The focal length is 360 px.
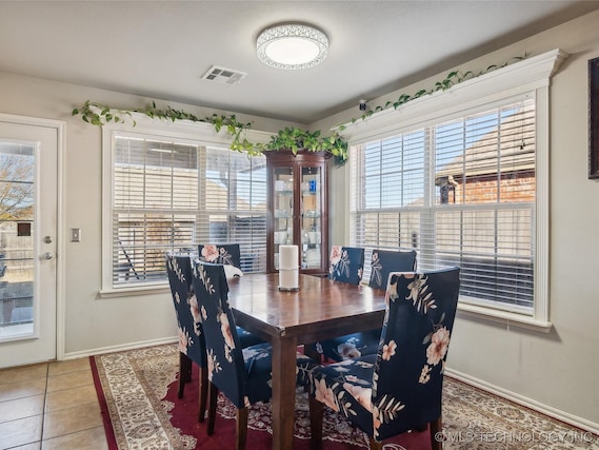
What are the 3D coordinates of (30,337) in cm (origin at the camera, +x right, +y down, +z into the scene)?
(-229, 96, 301)

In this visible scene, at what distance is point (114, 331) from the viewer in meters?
3.37

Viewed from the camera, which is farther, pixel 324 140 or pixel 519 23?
pixel 324 140

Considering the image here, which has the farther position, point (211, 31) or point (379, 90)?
point (379, 90)

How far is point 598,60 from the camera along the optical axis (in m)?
2.14

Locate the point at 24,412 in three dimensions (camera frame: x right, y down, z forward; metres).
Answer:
(-1.74, 1.19, 2.24)

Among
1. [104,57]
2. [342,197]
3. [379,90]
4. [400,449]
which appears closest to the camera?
[400,449]

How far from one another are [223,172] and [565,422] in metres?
3.50

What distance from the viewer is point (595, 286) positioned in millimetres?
2151

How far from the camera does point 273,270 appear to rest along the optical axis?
4.08 meters

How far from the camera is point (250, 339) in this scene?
2.49 metres

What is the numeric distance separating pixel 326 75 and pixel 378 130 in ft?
2.62

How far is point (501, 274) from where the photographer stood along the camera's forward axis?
2625 mm

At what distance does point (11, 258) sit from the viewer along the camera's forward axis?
2973 millimetres

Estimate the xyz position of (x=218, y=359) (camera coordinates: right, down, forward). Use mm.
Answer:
(-417, 693, 1847)

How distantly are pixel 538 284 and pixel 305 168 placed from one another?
2444 mm

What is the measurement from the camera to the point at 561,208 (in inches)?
90.5

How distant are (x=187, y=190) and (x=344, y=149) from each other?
173cm

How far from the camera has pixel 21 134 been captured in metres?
2.98

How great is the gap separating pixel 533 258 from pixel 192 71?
2.90m

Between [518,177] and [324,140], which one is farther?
[324,140]

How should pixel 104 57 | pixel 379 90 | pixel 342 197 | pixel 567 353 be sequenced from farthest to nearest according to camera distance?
pixel 342 197, pixel 379 90, pixel 104 57, pixel 567 353

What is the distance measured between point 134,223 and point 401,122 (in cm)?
271
